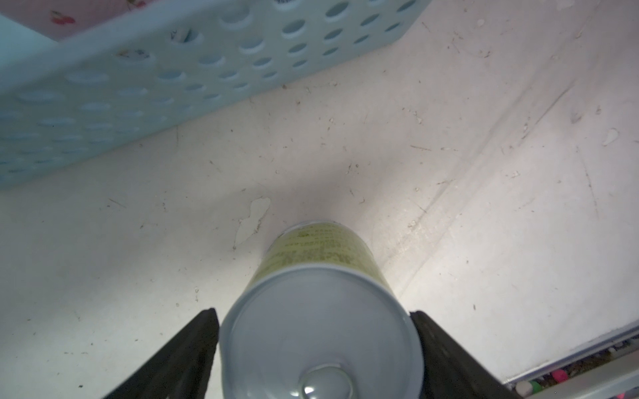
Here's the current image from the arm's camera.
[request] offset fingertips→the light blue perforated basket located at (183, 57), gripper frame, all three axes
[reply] About 0.037 m left, 0.092 m up and 0.011 m forward.
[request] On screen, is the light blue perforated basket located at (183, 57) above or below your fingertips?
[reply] The light blue perforated basket located at (183, 57) appears above the fingertips in the image.
